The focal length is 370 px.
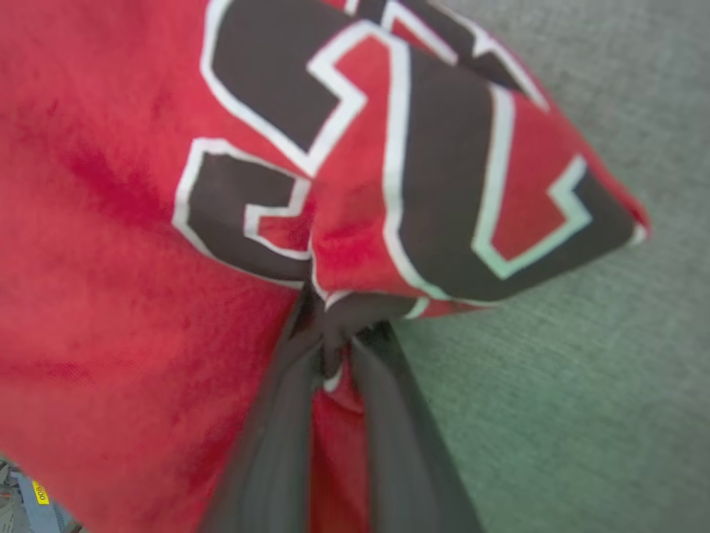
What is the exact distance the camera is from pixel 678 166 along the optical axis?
2.58 inches

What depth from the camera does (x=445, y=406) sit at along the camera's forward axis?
8.7 centimetres

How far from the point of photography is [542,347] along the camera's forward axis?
0.266 ft

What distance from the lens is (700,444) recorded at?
0.260ft

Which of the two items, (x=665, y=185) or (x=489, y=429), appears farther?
(x=489, y=429)

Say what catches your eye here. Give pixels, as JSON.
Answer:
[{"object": "garment", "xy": [46, 222]}]

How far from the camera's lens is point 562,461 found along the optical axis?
86 mm

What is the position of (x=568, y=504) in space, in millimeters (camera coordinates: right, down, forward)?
(52, 58, 89)

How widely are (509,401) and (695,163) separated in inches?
2.31

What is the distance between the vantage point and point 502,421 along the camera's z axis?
0.09 m

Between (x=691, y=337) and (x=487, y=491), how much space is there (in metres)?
0.06

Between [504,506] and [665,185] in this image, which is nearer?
[665,185]

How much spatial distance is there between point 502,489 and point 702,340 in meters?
0.06

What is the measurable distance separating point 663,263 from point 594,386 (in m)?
0.03

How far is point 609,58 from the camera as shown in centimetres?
6.4

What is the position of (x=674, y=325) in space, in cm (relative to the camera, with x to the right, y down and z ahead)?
(6.3, 1.2, 7.3)

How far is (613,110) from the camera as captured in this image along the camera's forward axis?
66mm
